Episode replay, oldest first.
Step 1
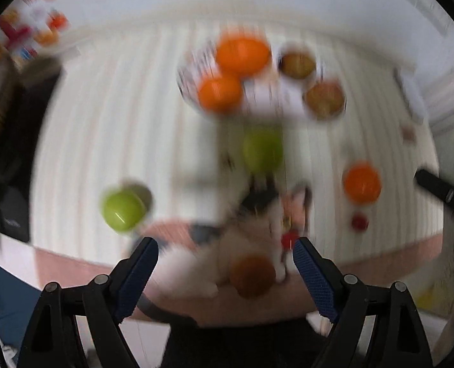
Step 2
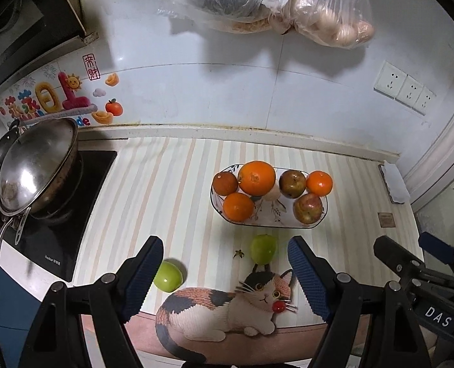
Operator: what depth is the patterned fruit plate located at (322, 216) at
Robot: 39.9 centimeters
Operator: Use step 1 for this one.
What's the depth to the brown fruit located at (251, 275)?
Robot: 20.1 centimeters
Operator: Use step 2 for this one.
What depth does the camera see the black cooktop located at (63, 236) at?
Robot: 35.5 centimeters
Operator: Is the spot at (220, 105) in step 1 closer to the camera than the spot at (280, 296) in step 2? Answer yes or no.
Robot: yes
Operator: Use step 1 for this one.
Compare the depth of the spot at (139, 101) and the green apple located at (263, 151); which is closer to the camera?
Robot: the green apple located at (263, 151)
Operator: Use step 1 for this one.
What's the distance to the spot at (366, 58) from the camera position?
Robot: 33.7 centimeters
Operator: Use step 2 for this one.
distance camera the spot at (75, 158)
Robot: 36.7 centimeters
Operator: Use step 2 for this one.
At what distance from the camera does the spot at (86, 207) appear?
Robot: 40.8 centimeters
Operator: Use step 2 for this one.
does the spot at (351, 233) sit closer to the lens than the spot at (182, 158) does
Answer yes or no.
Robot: yes
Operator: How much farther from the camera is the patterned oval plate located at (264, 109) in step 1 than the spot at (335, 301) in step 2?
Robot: 21.4 centimeters
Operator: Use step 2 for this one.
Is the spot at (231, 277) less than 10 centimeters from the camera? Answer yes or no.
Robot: no
